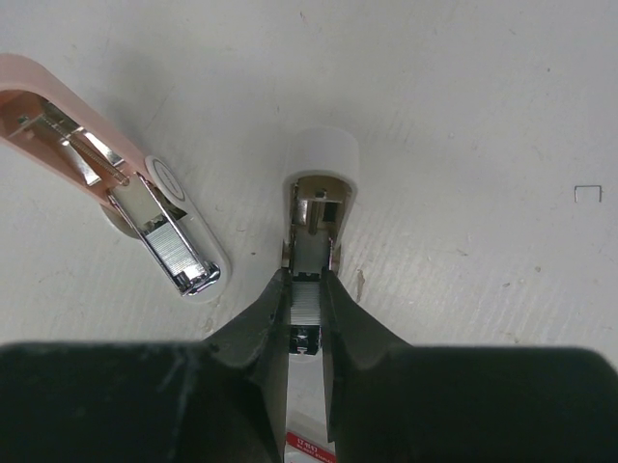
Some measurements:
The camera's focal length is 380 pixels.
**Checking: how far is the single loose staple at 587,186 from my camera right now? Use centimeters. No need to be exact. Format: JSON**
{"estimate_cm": 18}

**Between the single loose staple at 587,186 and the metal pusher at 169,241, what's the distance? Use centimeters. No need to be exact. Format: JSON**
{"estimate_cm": 19}

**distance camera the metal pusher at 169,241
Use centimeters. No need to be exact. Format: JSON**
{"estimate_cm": 15}

